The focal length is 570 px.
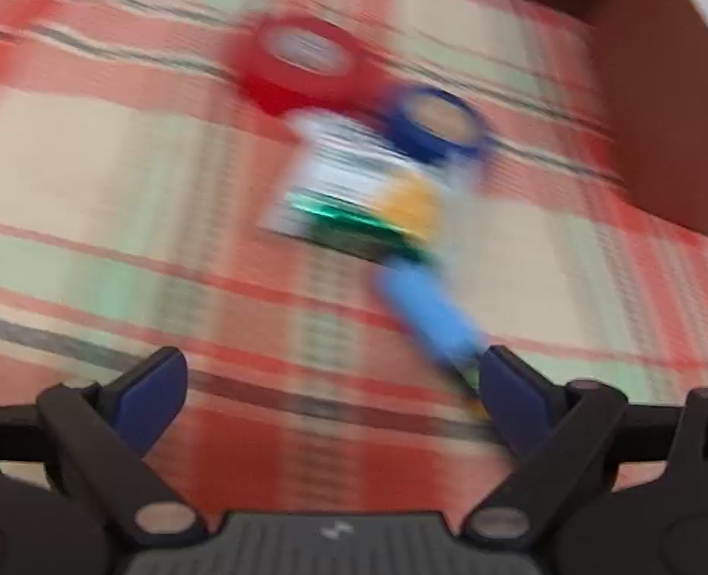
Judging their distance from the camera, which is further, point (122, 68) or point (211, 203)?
point (122, 68)

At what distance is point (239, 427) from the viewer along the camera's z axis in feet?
0.541

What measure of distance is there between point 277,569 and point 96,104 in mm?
225

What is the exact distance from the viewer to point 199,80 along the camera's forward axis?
0.819ft

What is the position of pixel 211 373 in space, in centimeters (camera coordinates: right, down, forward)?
(-4.4, 2.7, 17.2)

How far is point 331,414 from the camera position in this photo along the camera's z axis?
177mm

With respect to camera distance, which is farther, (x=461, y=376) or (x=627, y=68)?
(x=627, y=68)

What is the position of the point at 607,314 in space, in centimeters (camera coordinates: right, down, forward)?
(11.6, 1.5, 24.2)

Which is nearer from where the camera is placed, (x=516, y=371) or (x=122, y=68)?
(x=516, y=371)

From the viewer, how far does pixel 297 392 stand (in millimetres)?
177

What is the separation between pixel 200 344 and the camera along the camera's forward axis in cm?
17.6

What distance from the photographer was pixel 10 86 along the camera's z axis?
0.694 ft

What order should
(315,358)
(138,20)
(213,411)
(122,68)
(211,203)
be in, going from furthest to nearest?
(138,20) > (122,68) > (211,203) > (315,358) > (213,411)

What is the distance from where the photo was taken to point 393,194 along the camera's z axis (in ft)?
0.677

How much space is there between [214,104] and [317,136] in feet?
0.202

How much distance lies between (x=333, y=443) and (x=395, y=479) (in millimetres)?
23

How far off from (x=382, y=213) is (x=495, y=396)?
0.090 metres

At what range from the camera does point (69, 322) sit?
16.5 cm

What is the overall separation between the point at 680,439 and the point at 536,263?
176 millimetres

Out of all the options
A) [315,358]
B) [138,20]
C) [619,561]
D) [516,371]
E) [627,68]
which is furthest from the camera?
[627,68]

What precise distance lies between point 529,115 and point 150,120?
218 mm

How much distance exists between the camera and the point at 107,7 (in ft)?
0.858

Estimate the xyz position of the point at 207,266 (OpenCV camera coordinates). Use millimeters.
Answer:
(-51, -7, 194)
